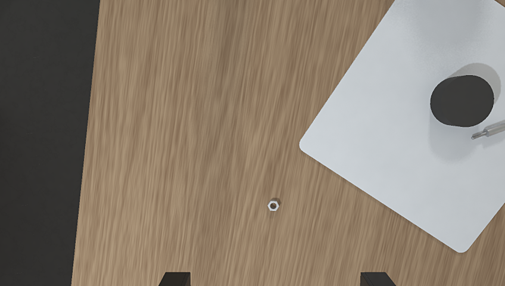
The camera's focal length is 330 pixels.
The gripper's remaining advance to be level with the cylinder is ten inches.
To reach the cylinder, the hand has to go right.
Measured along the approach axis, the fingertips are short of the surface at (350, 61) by eleven inches.
